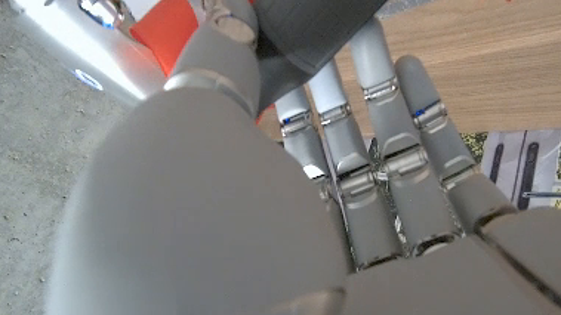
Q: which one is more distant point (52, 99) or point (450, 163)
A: Point (52, 99) is deeper.
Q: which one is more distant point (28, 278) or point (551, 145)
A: Point (28, 278) is deeper.
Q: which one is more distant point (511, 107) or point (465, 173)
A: Point (511, 107) is deeper.
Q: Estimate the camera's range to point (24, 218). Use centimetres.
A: The depth is 75.9 centimeters.
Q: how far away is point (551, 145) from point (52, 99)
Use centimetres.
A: They're about 93.5 centimeters apart.
